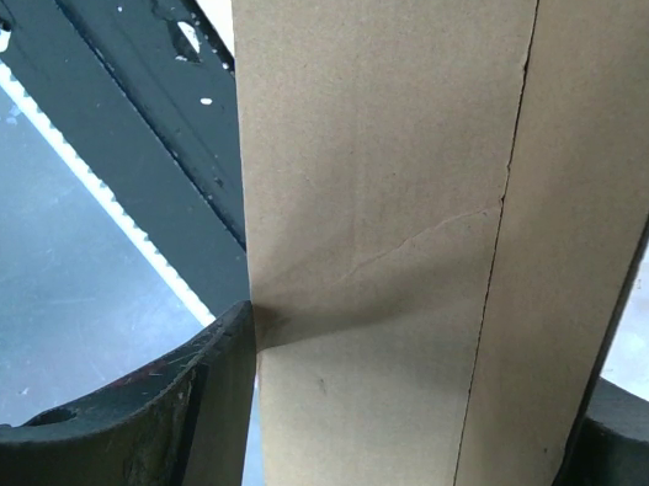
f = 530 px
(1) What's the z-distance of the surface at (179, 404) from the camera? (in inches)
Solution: 3.3in
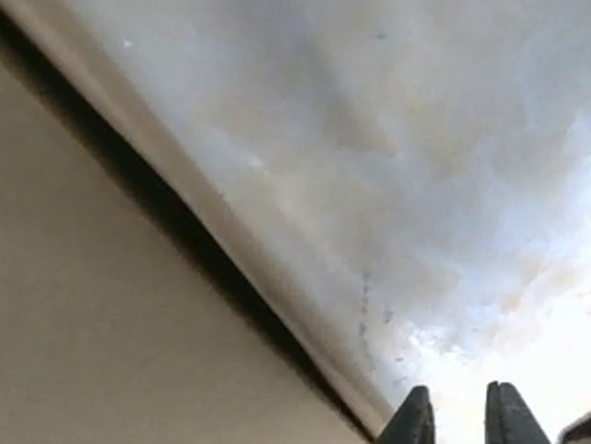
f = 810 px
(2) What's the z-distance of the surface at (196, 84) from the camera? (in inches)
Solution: 7.5in
